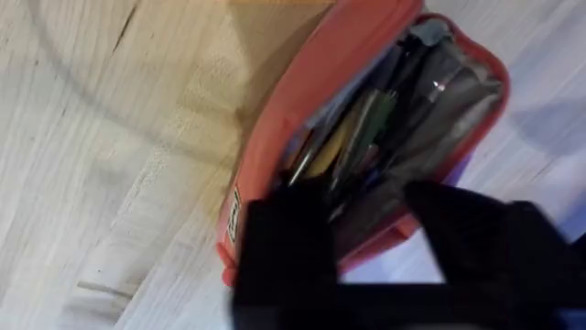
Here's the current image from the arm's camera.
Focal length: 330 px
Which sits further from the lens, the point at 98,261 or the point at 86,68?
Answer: point at 98,261
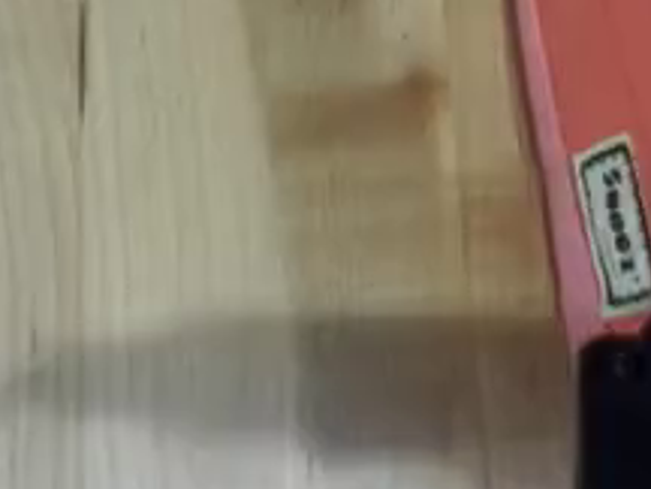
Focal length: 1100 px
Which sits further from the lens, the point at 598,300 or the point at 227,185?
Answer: point at 227,185
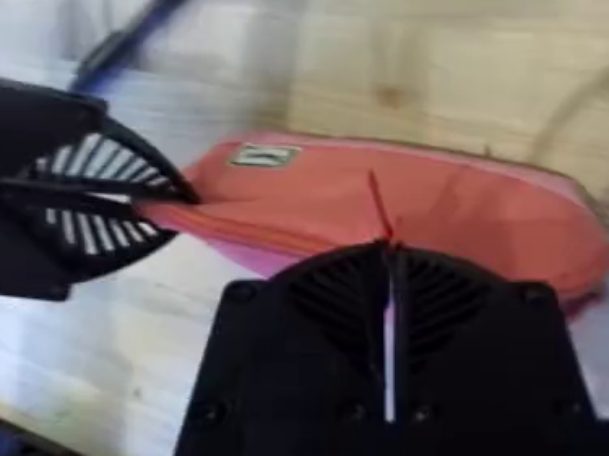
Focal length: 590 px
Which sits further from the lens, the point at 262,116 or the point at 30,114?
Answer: point at 262,116
